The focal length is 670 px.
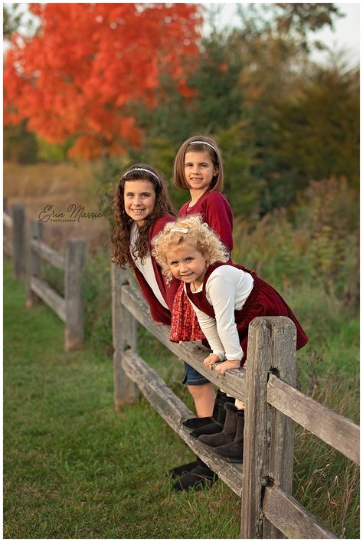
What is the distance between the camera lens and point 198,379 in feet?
13.2

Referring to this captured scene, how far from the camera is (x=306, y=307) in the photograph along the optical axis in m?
7.23

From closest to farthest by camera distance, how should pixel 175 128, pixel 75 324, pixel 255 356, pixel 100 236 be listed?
1. pixel 255 356
2. pixel 75 324
3. pixel 100 236
4. pixel 175 128

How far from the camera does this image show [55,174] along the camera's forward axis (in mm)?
18672

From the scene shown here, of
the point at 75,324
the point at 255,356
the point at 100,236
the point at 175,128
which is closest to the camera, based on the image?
the point at 255,356

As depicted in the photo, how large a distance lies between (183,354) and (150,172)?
1.05m

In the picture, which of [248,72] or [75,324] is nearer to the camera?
[75,324]

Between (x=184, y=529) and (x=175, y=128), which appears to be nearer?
(x=184, y=529)

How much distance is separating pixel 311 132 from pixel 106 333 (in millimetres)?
8486

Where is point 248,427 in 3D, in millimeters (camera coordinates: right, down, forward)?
(289, 673, 2891)

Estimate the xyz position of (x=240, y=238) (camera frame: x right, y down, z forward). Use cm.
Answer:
(81, -44, 917)

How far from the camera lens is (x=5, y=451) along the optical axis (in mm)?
4848

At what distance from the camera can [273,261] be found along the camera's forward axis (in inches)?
330

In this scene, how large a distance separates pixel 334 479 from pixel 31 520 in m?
1.70

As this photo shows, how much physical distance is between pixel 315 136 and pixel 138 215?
1066 cm

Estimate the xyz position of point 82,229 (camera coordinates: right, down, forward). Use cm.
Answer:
(-164, -68, 1107)

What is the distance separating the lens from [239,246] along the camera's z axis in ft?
27.6

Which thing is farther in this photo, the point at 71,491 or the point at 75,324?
the point at 75,324

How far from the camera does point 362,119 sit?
14.6 ft

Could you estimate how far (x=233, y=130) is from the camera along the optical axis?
11234 mm

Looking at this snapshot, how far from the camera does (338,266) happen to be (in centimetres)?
916

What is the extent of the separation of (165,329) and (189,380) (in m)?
0.34

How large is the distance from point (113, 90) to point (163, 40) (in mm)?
1332
